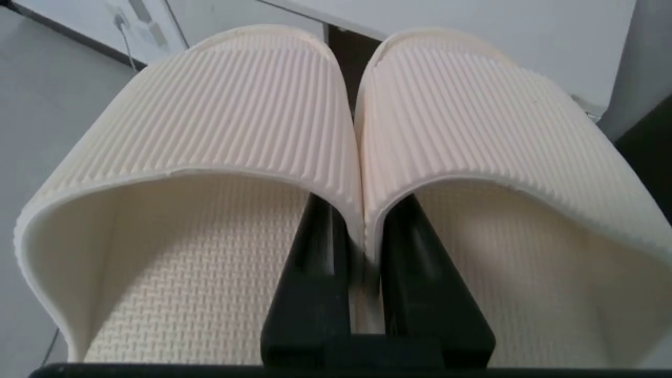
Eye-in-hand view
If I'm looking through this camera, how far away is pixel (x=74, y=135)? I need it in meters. 1.332 meters
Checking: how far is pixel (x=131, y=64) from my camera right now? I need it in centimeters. 107.7 centimeters
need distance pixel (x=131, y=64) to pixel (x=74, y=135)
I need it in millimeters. 493 millimeters
